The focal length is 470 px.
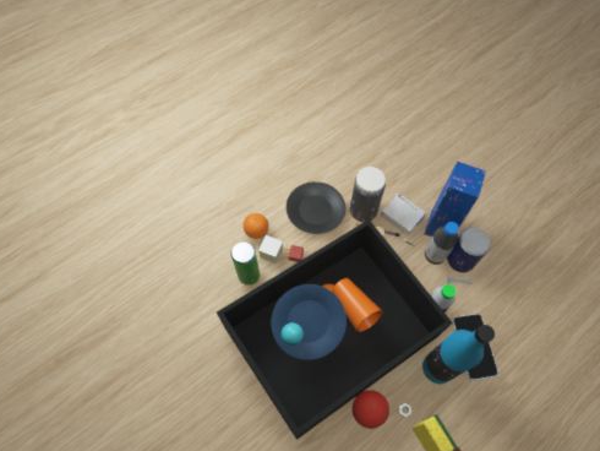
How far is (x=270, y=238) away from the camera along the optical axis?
114.5 centimetres

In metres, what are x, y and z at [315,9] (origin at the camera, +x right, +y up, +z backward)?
(0.057, 0.671, -1.577)

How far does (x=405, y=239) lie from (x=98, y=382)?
0.786m

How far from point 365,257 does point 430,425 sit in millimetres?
477

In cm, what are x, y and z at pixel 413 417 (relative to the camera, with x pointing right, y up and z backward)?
(25.2, -42.4, -98.4)

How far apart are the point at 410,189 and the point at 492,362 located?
0.493 metres

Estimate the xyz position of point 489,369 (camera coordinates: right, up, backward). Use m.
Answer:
(0.438, -0.332, -1.024)

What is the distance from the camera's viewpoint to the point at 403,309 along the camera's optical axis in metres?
1.100

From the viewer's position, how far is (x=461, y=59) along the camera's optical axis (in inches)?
58.51

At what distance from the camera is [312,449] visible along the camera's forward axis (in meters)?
0.955

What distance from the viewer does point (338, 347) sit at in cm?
105.7

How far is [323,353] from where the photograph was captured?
0.992 m

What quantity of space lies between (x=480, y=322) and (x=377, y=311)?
0.274m

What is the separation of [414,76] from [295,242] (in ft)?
2.151

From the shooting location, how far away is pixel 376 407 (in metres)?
0.926

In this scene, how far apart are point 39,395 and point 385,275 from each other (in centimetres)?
81.1

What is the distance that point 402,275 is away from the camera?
3.435 feet

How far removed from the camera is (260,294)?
1.019 m
